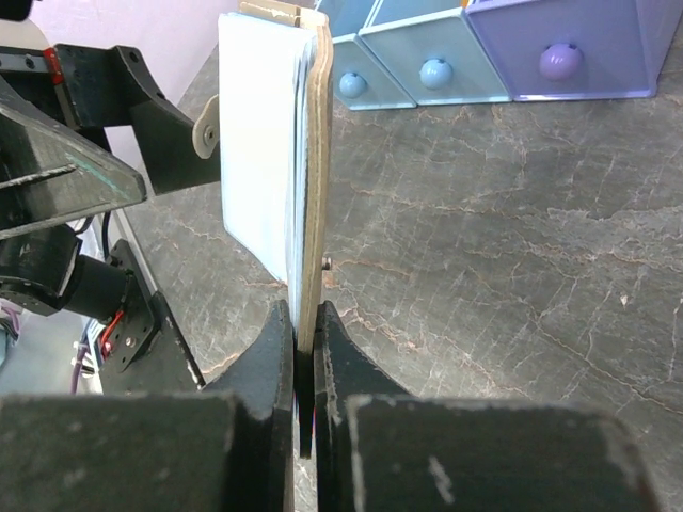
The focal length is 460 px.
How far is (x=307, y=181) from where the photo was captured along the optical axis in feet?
0.331

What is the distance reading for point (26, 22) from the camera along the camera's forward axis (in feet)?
0.834

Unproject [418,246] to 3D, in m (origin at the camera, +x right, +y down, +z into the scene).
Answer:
(0.048, -0.006, 0.296)

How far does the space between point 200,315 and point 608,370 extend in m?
0.325

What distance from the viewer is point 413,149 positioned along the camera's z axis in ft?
1.088

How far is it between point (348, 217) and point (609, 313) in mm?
183

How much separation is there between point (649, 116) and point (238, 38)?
0.205 metres

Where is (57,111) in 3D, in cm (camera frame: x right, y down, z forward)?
(-17.2, -8.7, 26.6)

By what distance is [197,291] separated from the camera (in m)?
0.436

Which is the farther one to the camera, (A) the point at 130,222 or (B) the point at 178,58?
(B) the point at 178,58

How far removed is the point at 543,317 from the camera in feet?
0.765

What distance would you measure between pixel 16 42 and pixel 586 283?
0.329m

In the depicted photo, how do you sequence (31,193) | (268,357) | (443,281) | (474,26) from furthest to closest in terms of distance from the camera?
(443,281) → (474,26) → (31,193) → (268,357)

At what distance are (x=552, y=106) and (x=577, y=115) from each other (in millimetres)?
18

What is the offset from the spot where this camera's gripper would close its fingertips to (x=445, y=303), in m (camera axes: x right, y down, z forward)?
(0.071, 0.010, 0.119)

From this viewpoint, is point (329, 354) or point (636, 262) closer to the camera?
point (329, 354)

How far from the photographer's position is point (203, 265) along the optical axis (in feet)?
1.471

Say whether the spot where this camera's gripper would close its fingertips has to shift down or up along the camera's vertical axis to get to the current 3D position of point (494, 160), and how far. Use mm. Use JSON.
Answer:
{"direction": "up", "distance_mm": 75}

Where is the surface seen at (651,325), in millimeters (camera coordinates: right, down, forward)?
(132, 30, 204)

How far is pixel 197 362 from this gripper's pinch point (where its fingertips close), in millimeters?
278

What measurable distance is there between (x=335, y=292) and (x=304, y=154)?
0.754 feet

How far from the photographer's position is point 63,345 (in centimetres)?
58.5

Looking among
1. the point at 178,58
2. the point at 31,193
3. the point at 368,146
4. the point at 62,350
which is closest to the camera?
the point at 31,193

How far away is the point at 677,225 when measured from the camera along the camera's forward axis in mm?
213

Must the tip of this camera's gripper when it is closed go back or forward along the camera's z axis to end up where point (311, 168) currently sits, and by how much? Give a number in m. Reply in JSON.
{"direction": "back", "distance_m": 0.049}

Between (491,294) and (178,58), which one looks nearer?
(491,294)

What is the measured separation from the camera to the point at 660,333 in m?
0.202
